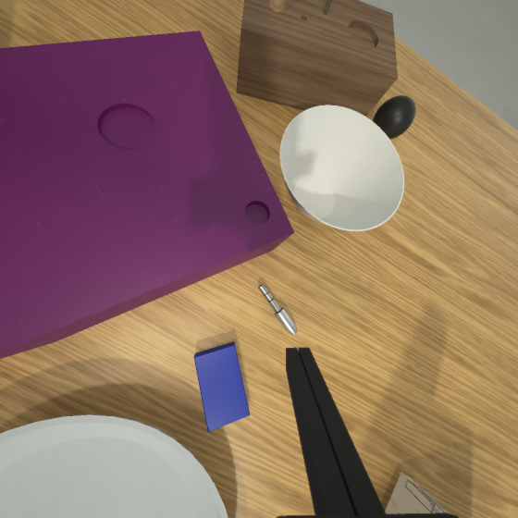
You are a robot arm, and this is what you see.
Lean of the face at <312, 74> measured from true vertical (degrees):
0°
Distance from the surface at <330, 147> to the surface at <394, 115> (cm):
9.7 centimetres
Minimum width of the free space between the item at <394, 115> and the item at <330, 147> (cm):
7.4 centimetres
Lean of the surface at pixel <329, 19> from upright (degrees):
90°
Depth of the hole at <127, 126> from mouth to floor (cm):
0.3 centimetres
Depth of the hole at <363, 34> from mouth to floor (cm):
0.5 centimetres
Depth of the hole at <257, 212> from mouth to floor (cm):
0.6 centimetres
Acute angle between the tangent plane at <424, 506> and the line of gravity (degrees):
13°
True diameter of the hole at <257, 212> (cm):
1.8 centimetres
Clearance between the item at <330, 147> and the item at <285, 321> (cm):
7.4 centimetres
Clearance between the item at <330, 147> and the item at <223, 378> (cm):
12.3 centimetres
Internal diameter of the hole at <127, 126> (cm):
3.4 centimetres
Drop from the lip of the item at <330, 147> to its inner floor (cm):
5.4 centimetres
